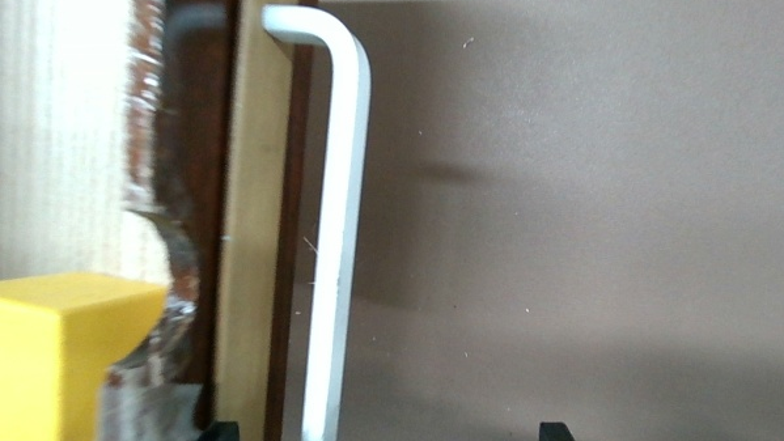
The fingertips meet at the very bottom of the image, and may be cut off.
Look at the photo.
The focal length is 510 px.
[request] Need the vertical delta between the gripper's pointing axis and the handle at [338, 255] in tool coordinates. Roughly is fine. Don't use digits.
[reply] six centimetres up
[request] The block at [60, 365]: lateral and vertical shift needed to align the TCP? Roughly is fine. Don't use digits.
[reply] ten centimetres left, three centimetres up
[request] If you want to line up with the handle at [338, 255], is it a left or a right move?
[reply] left
